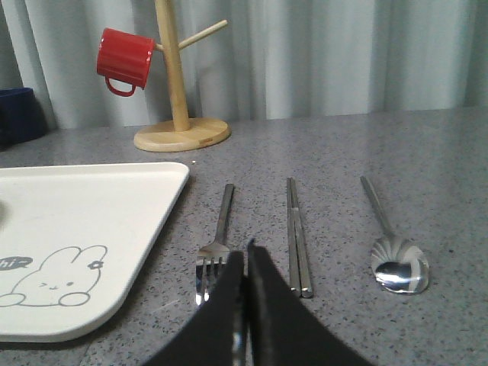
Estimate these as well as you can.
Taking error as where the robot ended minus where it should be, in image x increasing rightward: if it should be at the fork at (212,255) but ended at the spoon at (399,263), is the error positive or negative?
positive
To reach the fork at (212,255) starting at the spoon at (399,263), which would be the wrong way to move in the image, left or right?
right
